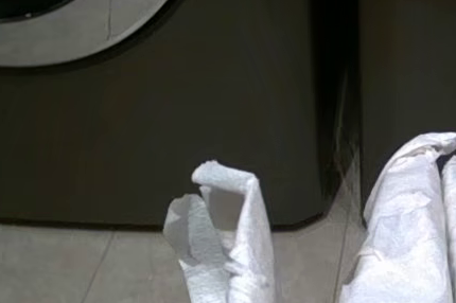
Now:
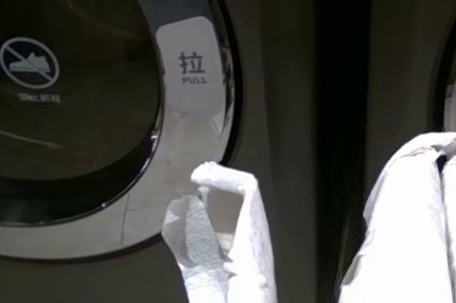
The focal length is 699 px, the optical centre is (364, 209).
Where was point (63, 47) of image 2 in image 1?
out of view
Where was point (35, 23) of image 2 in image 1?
out of view
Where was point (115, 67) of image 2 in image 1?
out of view
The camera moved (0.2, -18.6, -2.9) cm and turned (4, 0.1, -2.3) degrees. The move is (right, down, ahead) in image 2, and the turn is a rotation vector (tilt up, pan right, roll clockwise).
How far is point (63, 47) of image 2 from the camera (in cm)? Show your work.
Match in image 1: out of view, so can't triangulate
Depth by eye ≈ 65.4 cm
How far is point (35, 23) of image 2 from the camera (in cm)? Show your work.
Match in image 1: out of view, so can't triangulate
Depth by eye ≈ 64.0 cm
